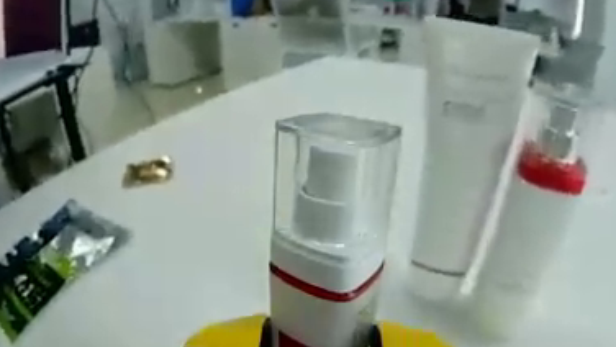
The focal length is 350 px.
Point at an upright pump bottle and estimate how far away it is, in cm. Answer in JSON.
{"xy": [333, 269], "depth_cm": 8.2}
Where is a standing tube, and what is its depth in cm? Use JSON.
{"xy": [469, 159], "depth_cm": 17.4}
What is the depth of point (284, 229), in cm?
8.9
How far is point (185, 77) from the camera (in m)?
3.407
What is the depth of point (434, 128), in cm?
18.1
